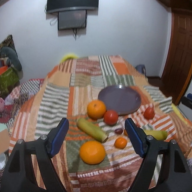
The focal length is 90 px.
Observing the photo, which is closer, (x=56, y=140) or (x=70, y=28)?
(x=56, y=140)

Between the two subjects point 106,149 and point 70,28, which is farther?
point 70,28

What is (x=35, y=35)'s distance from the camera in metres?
0.880

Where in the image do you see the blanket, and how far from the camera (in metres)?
(55, 94), 0.390 metres

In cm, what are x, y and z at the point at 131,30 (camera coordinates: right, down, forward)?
(59.8, -110.3, 115.3)

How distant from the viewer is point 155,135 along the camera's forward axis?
0.213m

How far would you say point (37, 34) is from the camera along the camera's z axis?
34.67 inches

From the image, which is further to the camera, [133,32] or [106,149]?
[133,32]

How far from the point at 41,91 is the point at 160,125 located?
51.3 cm

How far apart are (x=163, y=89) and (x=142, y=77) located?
156.7cm

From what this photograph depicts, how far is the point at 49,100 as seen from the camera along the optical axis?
13.82 inches

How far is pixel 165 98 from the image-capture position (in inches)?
17.04

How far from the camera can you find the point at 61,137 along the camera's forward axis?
0.262 ft

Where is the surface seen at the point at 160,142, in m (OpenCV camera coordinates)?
(0.060, 0.044, 0.060)

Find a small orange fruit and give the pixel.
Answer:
[125, 132]

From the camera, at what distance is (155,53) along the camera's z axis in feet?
4.932

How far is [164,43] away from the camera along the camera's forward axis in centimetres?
138.1

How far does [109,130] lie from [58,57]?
1.315 m

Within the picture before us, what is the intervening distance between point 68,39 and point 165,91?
6.956 feet
